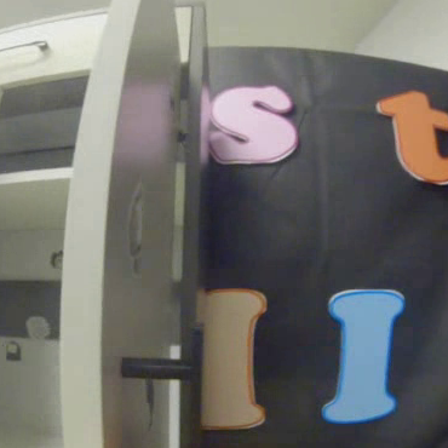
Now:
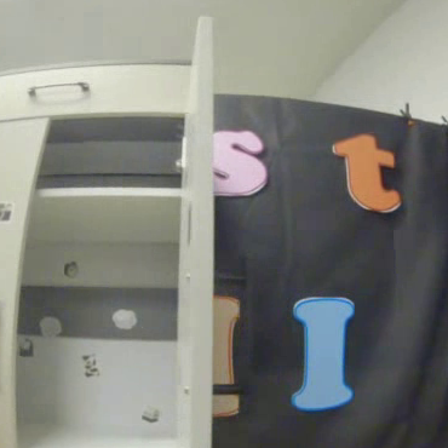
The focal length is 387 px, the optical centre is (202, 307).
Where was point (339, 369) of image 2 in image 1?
[381, 375]
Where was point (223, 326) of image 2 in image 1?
[235, 325]
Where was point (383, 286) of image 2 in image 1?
[439, 275]
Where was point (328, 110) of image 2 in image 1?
[370, 64]
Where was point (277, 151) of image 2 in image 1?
[309, 110]
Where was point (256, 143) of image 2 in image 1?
[282, 100]
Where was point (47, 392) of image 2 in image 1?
[45, 397]
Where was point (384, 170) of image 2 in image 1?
[440, 133]
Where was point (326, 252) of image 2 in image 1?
[371, 233]
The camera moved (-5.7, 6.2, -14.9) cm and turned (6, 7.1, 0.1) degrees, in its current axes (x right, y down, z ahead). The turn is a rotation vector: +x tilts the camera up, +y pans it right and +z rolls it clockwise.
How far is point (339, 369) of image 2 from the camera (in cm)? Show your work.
Match in image 1: (381, 375)
Lens distortion: too large to triangulate
Depth by eye ≈ 88.9 cm
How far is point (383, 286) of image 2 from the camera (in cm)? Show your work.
Match in image 1: (439, 275)
Lens distortion: too large to triangulate
Depth by eye ≈ 90.9 cm
